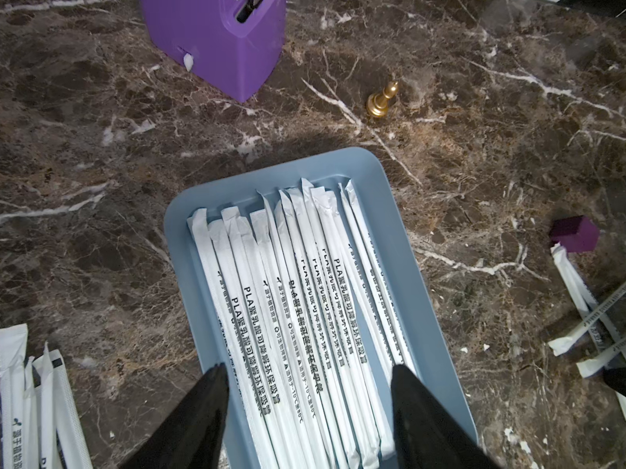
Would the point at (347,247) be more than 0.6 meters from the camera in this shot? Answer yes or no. no
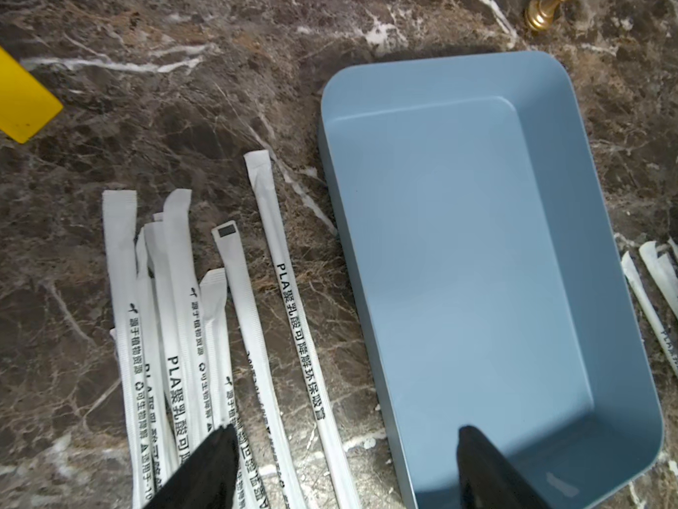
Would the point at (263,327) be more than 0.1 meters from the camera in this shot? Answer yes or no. yes
